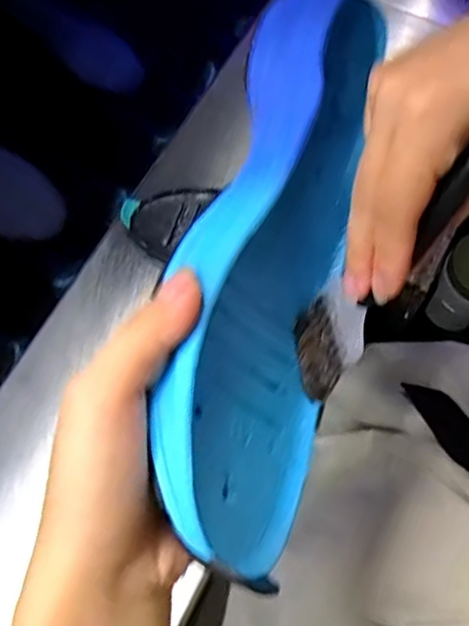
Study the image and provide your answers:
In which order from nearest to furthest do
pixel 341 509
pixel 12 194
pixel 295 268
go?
pixel 295 268 → pixel 341 509 → pixel 12 194

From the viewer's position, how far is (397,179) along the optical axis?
0.206 m

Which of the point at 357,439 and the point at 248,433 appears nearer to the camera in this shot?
the point at 248,433

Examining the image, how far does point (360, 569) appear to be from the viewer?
1.262ft

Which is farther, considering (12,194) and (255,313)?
(12,194)

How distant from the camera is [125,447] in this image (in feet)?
0.602

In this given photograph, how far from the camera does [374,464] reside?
0.438 metres

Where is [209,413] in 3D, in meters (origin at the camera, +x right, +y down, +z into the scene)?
(-0.009, 0.036, 0.218)

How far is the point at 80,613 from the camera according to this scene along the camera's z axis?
188 millimetres

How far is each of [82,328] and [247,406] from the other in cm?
33.4

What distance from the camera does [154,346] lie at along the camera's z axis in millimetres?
194

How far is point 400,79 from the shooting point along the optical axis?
20.3 cm

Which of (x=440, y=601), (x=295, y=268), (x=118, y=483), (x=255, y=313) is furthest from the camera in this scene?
(x=440, y=601)

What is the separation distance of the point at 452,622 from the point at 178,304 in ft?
0.835

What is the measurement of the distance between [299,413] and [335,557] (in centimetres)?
18.9

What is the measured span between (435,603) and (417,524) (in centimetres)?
4.6

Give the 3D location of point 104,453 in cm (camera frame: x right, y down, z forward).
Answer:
(-3.9, 4.2, 18.1)

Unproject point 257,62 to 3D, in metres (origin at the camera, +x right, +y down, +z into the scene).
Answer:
(0.011, -0.119, 0.272)

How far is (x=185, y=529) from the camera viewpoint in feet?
0.621

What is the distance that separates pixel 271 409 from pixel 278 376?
0.016 m

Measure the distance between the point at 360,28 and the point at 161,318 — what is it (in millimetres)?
208

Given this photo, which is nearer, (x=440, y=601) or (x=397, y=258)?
(x=397, y=258)

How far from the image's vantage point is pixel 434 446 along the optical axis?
40.1cm
